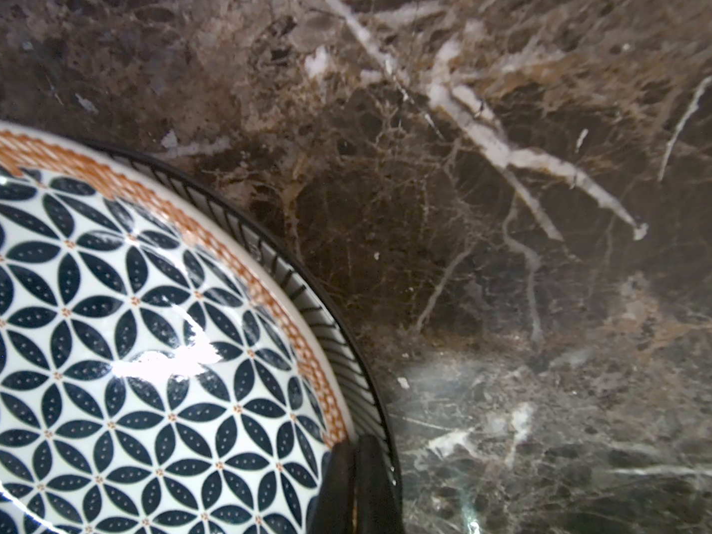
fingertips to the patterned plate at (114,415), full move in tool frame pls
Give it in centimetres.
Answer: left by 9.7 cm, down by 2.6 cm, forward by 3.5 cm
